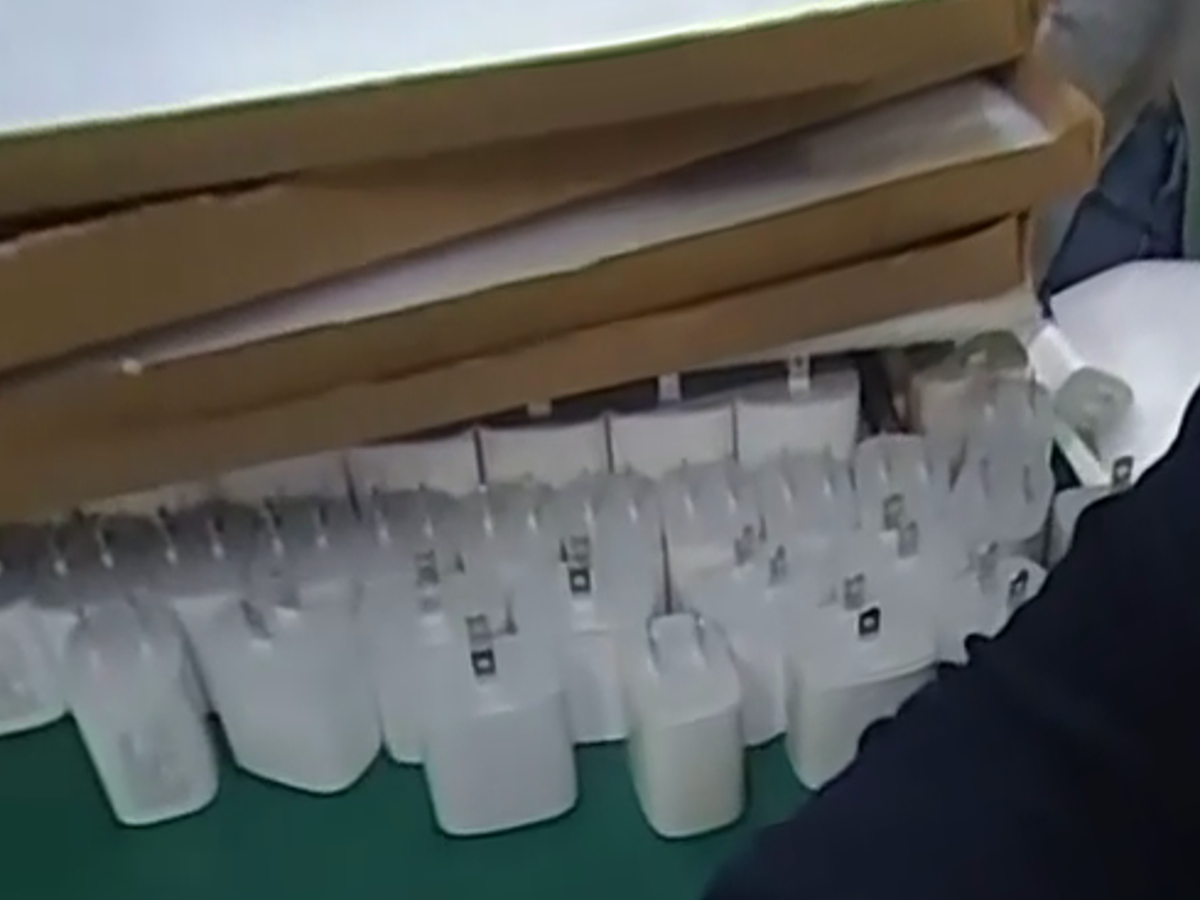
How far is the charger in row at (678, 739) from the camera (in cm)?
42.7
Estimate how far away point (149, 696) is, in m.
0.411
